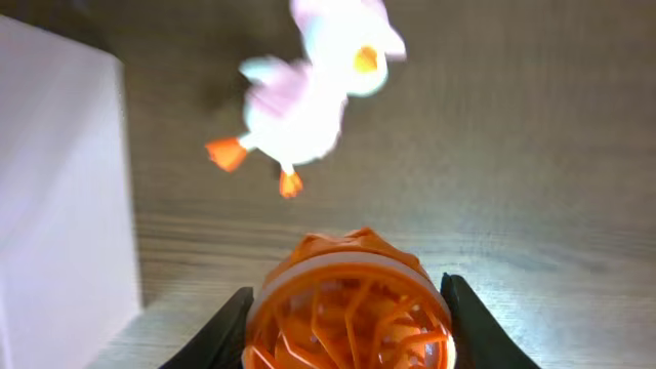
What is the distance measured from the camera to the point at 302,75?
7.18 inches

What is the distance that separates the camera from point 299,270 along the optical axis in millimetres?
82

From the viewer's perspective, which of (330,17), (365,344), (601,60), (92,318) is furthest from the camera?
(601,60)

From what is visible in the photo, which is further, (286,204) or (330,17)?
(286,204)

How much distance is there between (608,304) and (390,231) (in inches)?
6.79

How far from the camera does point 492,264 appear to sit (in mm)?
240

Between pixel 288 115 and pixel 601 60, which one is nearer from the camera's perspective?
pixel 288 115

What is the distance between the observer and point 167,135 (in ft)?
0.757

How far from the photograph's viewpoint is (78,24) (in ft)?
0.724

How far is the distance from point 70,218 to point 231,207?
0.303ft

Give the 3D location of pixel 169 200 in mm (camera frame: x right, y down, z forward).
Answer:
(-111, 12, 238)

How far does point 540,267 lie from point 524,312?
0.036 meters

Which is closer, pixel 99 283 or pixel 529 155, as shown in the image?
pixel 99 283

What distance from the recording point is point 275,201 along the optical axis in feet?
0.775

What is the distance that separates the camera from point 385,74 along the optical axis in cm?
22.2

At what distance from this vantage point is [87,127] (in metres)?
0.194

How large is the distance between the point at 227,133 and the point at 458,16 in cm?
17.3

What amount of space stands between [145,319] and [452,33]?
302 millimetres

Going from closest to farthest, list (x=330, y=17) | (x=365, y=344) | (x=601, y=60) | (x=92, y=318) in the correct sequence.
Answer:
(x=365, y=344) → (x=330, y=17) → (x=92, y=318) → (x=601, y=60)

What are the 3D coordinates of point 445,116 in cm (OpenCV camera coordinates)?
(8.2, -4.5, 22.6)

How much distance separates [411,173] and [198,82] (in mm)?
159

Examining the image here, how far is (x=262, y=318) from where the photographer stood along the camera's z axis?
8.0 cm

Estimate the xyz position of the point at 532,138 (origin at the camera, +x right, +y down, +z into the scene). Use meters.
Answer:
(0.143, -0.030, 0.227)
